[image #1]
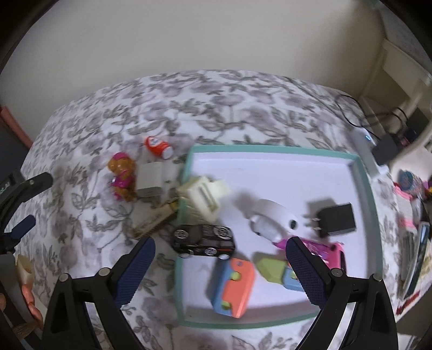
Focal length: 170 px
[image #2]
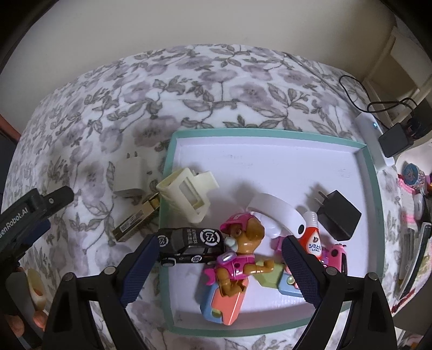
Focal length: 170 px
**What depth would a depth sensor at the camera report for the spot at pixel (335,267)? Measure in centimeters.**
About 12.8cm from the camera.

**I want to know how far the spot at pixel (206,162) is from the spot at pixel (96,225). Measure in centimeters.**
It's about 18.0cm.

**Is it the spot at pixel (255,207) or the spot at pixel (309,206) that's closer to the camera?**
Closer: the spot at pixel (255,207)

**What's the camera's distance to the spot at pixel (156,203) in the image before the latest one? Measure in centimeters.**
22.9cm.

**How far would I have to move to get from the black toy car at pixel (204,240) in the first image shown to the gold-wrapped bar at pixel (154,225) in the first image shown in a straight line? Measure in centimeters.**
Somewhere around 7.7cm.

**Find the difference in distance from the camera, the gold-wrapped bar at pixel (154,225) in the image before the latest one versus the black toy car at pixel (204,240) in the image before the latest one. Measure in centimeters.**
Close to 3.7cm.

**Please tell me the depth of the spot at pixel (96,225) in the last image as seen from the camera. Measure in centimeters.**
About 18.5cm from the camera.

